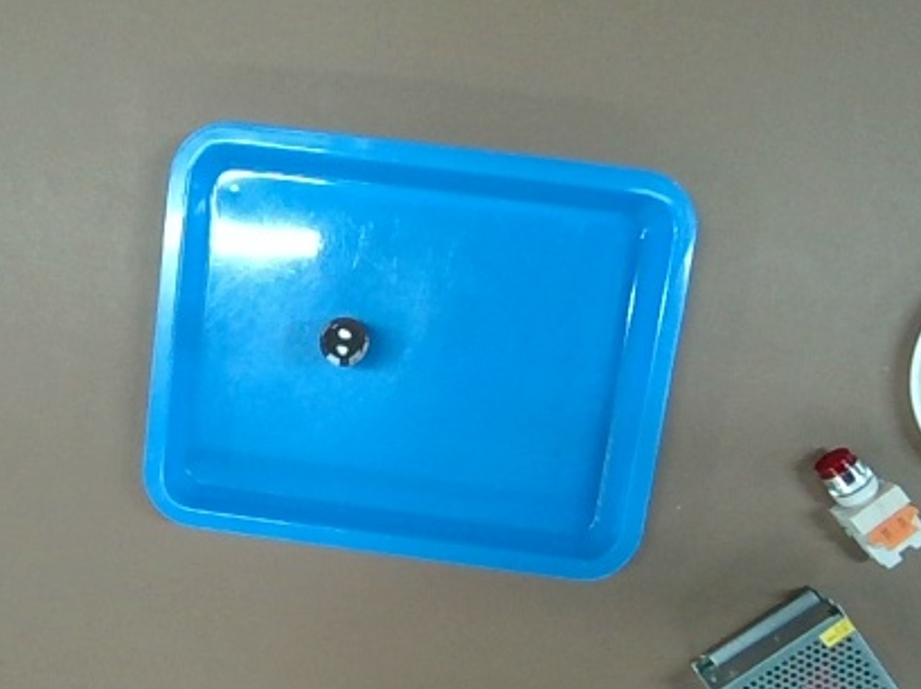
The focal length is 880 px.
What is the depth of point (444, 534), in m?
0.588
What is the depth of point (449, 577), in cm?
61.2
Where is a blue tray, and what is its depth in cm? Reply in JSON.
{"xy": [516, 284], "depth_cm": 57.8}
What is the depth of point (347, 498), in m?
0.606
